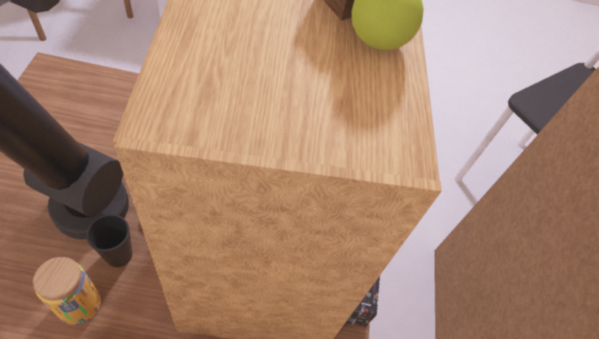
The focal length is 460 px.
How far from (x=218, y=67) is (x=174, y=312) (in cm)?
43.9

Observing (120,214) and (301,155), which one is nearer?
(301,155)

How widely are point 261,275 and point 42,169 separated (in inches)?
14.94

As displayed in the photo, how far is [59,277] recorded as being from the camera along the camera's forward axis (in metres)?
0.692

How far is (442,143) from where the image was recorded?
1934 millimetres

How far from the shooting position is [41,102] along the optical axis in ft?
3.401

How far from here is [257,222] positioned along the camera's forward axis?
0.444 metres

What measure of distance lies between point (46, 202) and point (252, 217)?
0.651 m

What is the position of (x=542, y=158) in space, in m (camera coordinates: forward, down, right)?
(1.054, -0.025, 0.554)

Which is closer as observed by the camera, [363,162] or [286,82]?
[363,162]

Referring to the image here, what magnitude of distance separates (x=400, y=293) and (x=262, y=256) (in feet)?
3.743

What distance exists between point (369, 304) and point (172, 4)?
22.61 inches

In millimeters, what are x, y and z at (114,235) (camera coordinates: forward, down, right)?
(847, 121, -341)

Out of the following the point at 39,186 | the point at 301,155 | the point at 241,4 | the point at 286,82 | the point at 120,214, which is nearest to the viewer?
the point at 301,155

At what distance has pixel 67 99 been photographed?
1051 millimetres

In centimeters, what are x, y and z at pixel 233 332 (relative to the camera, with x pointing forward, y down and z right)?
(77.3, 27.3, -11.1)

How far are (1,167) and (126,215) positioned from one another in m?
0.282

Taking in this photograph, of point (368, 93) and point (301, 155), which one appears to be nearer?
point (301, 155)

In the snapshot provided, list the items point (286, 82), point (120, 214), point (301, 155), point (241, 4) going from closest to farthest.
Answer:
1. point (301, 155)
2. point (286, 82)
3. point (241, 4)
4. point (120, 214)

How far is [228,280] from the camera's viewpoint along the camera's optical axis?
57.7 centimetres

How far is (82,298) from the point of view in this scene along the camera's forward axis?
72.5cm

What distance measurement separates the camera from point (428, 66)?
7.191 feet

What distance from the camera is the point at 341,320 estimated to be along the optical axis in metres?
0.675
